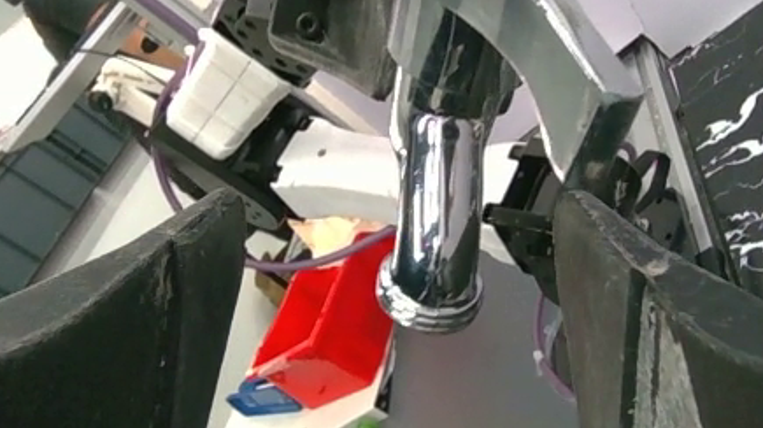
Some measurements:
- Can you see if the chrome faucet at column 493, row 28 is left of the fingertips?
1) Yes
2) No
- 2)
